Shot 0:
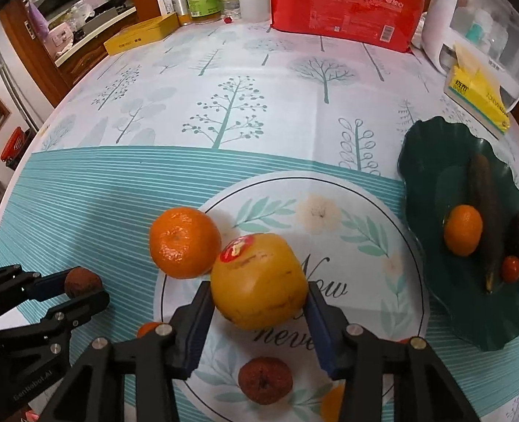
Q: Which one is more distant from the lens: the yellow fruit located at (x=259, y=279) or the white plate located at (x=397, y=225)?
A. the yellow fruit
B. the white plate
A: B.
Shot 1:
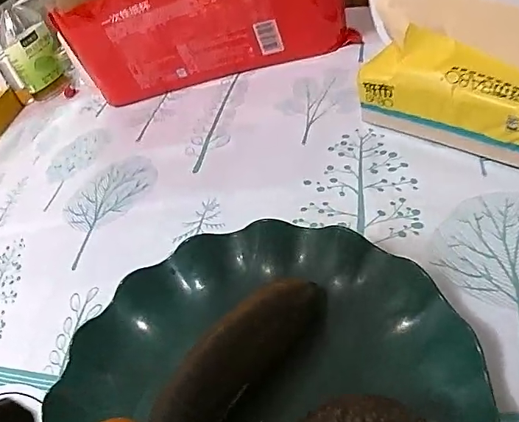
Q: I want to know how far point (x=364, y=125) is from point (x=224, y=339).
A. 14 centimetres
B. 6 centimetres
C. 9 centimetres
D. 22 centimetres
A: D.
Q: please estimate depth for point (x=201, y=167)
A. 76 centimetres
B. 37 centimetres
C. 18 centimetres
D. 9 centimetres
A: B.
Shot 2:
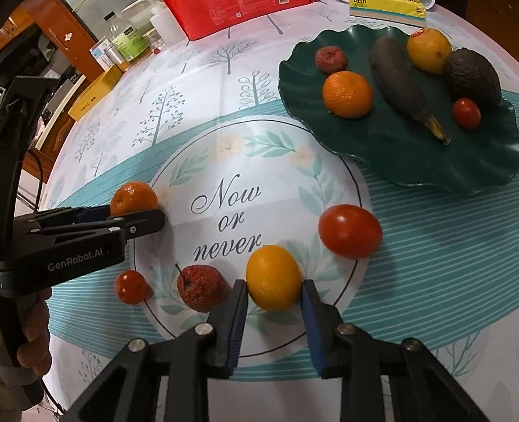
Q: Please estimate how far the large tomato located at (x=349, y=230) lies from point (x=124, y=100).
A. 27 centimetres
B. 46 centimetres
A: B.
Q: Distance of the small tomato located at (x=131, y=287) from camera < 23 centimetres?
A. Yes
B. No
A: A.
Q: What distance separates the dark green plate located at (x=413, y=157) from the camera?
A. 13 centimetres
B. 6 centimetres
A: A.
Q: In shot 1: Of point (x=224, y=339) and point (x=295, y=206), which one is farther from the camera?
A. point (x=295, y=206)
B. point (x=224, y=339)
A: A.
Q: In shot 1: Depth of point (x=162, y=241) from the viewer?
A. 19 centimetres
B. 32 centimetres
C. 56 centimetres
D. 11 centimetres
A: B.
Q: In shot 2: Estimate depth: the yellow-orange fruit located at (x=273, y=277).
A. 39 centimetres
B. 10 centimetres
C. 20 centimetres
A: B.
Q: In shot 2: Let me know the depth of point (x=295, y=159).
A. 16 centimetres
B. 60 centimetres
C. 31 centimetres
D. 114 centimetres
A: A.
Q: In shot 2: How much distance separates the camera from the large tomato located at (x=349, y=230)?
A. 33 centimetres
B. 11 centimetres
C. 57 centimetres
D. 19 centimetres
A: B.
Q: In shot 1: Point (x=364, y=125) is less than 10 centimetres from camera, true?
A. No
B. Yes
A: A.
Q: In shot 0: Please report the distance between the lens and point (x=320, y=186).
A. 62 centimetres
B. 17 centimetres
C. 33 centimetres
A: B.
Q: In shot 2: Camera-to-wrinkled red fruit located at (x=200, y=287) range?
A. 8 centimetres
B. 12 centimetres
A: B.
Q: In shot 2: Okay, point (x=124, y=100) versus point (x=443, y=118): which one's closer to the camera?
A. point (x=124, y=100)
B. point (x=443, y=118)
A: B.
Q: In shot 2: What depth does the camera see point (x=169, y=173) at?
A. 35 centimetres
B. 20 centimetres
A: B.
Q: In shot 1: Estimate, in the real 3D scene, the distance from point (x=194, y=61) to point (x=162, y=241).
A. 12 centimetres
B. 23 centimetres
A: B.
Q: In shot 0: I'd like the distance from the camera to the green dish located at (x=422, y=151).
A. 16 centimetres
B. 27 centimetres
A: A.
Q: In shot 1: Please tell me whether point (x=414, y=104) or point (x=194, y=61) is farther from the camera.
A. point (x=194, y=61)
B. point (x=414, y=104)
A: A.
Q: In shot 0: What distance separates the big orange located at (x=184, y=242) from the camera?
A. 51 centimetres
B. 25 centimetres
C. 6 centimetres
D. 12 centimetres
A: D.
